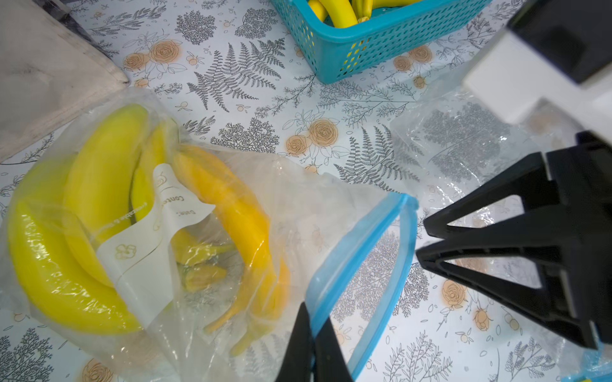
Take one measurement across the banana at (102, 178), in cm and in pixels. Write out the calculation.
True size ≈ 13.5 cm
Edges: (86, 270), (114, 111)
Size in the image = √((114 − 86)² + (270 − 111)²) = 161 px
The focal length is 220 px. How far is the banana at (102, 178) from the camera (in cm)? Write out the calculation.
Depth = focal length × true size / size in the image = 220 × 13.5 / 161 = 18.4 cm
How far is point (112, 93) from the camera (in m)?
0.278
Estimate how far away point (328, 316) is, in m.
0.082
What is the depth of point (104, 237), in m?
0.167
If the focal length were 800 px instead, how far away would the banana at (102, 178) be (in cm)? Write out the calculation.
Depth = focal length × true size / size in the image = 800 × 13.5 / 161 = 67.1 cm
